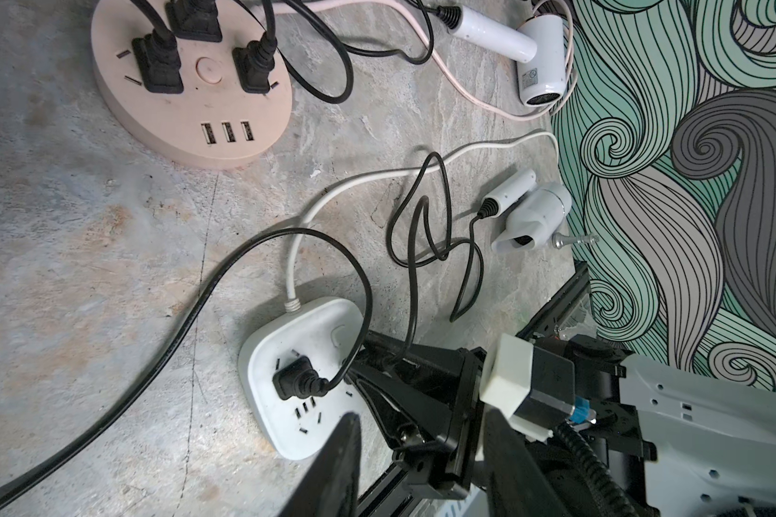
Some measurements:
**Question:** Robot, how far are your fingertips from the black plug at [255, 62]? Tell me briefly.
**Answer:** Roughly 22.0 cm.

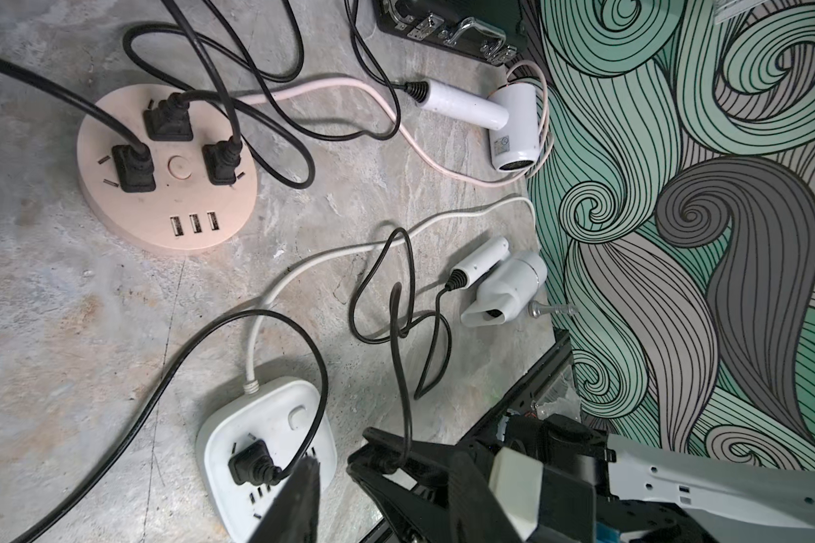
**Question:** Robot, how far are your fingertips from the black plug at [167, 122]? Tell me briefly.
**Answer:** Roughly 22.9 cm.

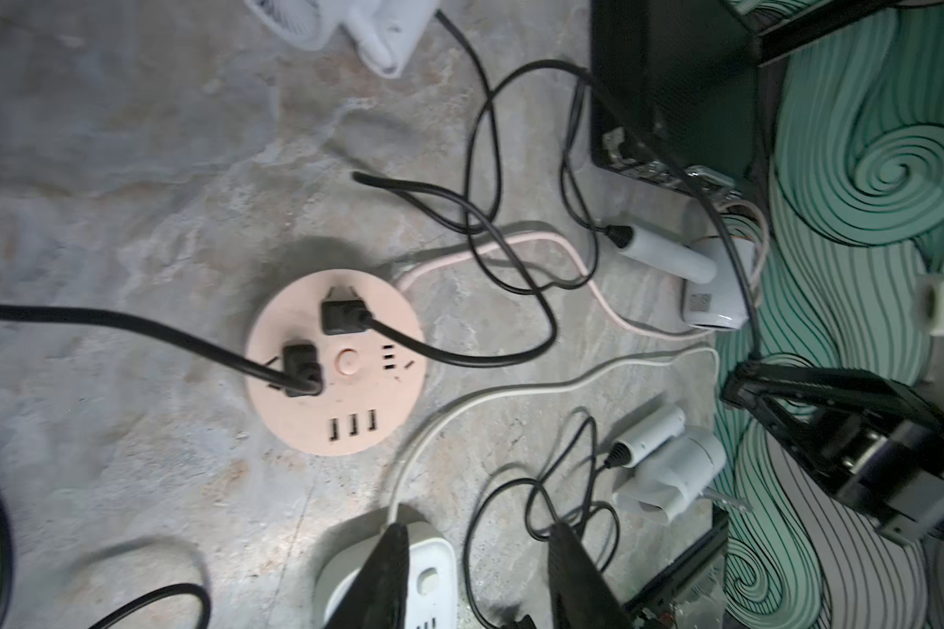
**Question:** Robot, how far are your fingertips from the round peach socket hub at [335, 423]? Tell me briefly.
**Answer:** Roughly 15.5 cm.

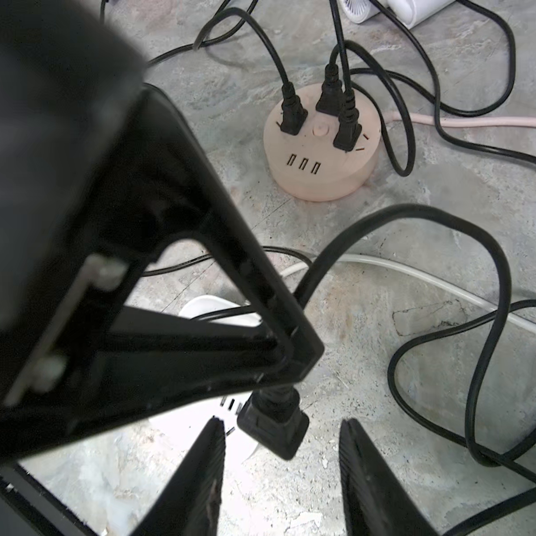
**Question:** Robot, how far are your fingertips from the black plug at [295, 114]? Tell me briefly.
**Answer:** Roughly 24.6 cm.

